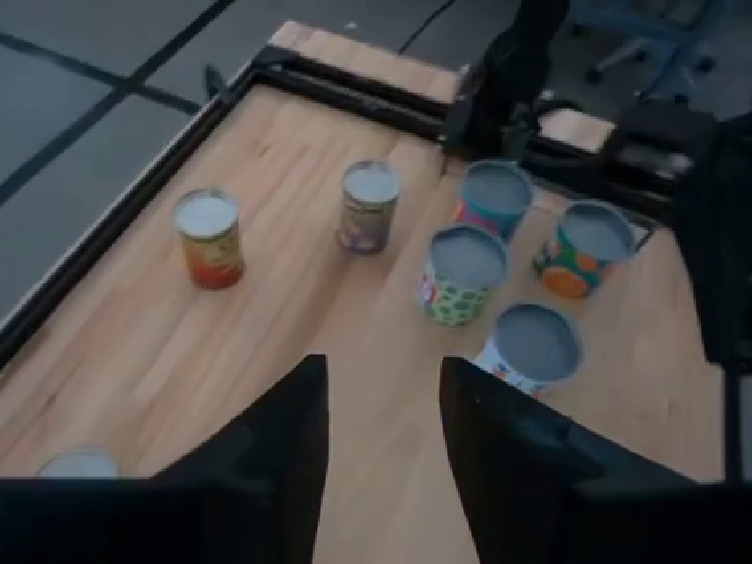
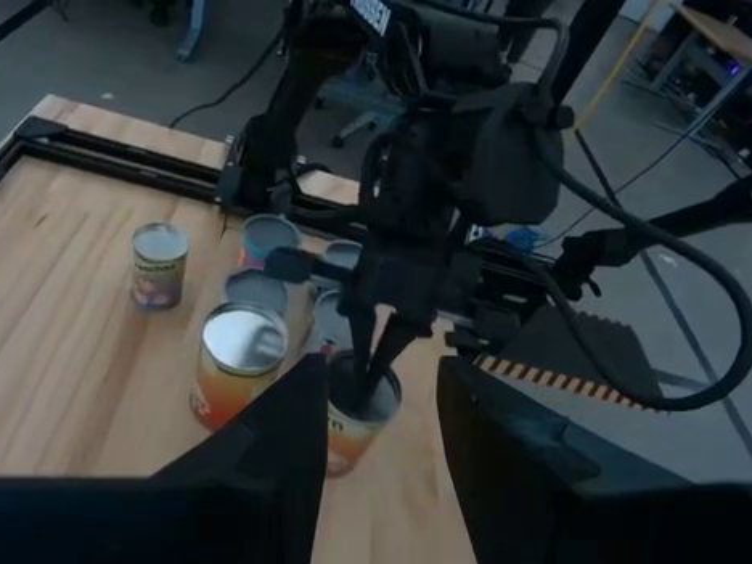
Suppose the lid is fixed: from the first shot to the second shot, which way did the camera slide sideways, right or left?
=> right
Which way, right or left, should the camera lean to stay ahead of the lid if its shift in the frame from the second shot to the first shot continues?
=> right
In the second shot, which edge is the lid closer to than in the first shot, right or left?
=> left
